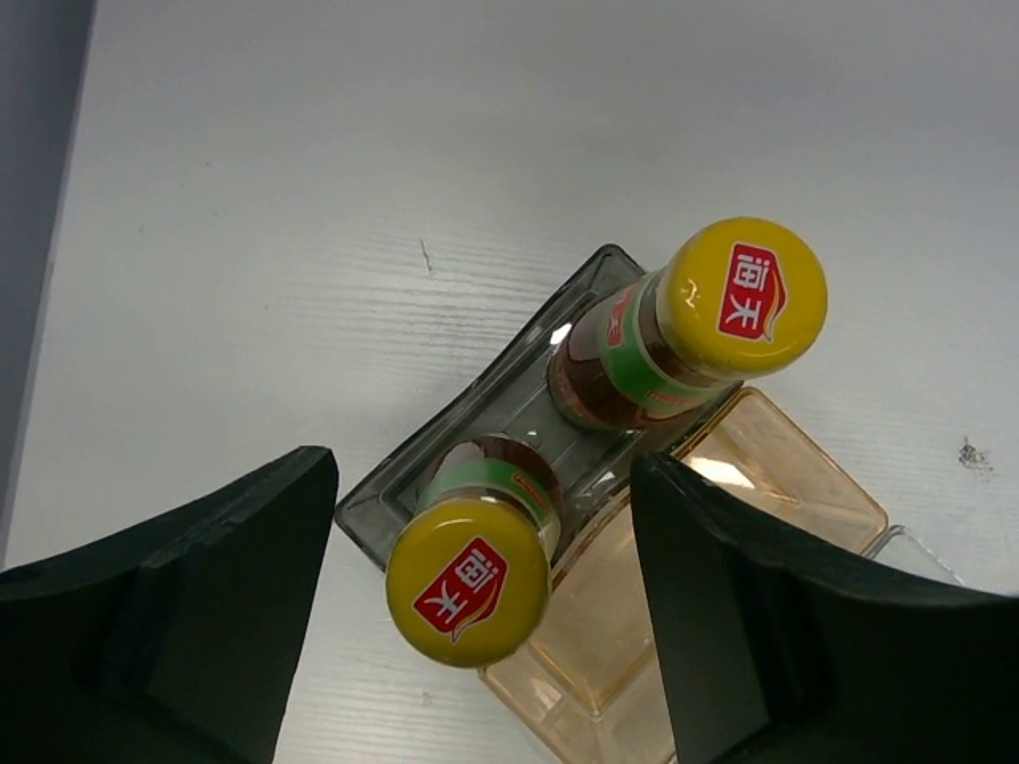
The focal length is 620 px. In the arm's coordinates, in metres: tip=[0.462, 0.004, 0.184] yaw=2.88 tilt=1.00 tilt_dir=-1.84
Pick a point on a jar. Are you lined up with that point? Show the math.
Jar: pixel (468, 580)
Where the gripper would land, going straight down: (480, 463)
Gap right in the picture ~ -0.001 m
Gap up in the picture ~ -0.023 m
Picture right, in the arm's axes = (cos(yaw), sin(yaw)) = (cos(2.88), sin(2.88)) = (-0.966, 0.259)
Picture up, in the arm's axes = (-sin(yaw), cos(yaw)) = (-0.259, -0.966)
Move = gap right * picture right + gap up * picture up = -0.001 * (-0.966, 0.259) + (-0.023) * (-0.259, -0.966) = (0.007, 0.022) m
Target = tip + move = (0.462, 0.004) + (0.007, 0.022) = (0.469, 0.026) m
Length of the move = sqrt(0.007**2 + 0.022**2) = 0.023 m
Lined up (within 0.02 m)? 0.023 >= 0.02, so no
